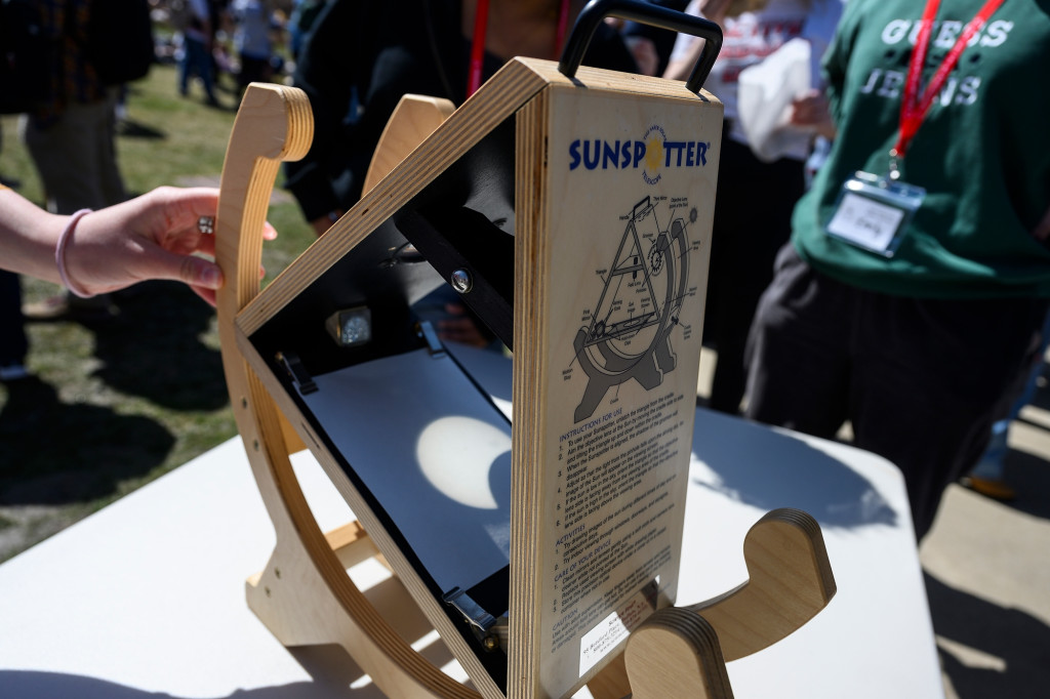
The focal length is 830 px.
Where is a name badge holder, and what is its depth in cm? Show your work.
Pixel: (875, 212)
Edges: (826, 230), (925, 192)
Span in pixels = sqrt((925 - 826)^2 + (230 - 192)^2) = 106 px
True span ≈ 11.7 cm
Depth = focal length * true span / span in pixels = 830 * 11.7 / 106 = 91.6 cm
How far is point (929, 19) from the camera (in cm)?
86.5
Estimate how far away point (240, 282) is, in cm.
59.4
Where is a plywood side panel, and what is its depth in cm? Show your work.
Pixel: (606, 363)
Edges: (576, 687), (627, 82)
Span in pixels = sqrt((627 - 576)^2 + (687 - 82)^2) = 607 px
True span ≈ 34.2 cm
Depth = focal length * true span / span in pixels = 830 * 34.2 / 607 = 46.8 cm
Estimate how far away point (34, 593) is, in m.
0.620
